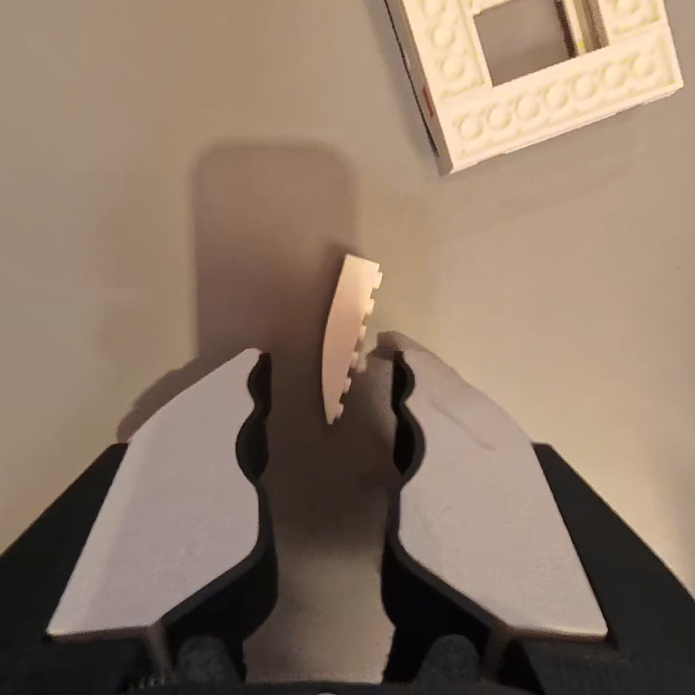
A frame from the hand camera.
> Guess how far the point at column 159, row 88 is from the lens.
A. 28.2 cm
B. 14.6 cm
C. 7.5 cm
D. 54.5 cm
B. 14.6 cm
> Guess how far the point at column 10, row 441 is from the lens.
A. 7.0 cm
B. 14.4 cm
B. 14.4 cm
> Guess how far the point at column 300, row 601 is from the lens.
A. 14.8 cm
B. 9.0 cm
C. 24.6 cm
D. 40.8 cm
A. 14.8 cm
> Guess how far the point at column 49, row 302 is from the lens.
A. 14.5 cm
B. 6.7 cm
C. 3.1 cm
A. 14.5 cm
